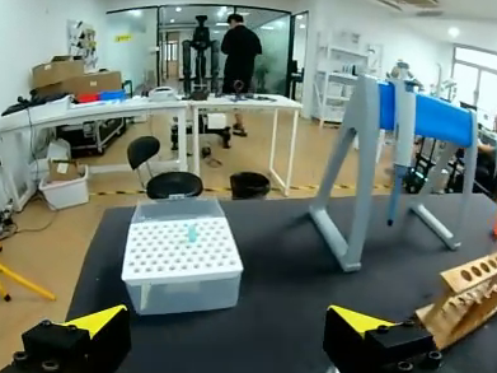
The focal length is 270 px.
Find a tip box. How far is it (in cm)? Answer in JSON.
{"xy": [181, 262], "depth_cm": 28.4}
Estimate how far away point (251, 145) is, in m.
3.192
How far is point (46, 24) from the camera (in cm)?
215.3
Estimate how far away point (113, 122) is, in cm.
315.0
